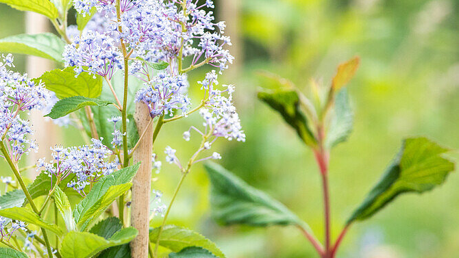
**How far do you reckon the light blue flower cluster at (147, 17) is from the bronze-tinted young leaf at (407, 175)?**
28.9 cm

**Distance of the light blue flower cluster at (147, 17) from camera < 30 cm?**
no

**Along the optical axis, what's the offset from the spot at (5, 135) to the bronze-tinted young leaf at (407, 175)?**
19.2 cm

**Can you measure the spot at (75, 163) to the spot at (5, 135)?**
4.2 cm

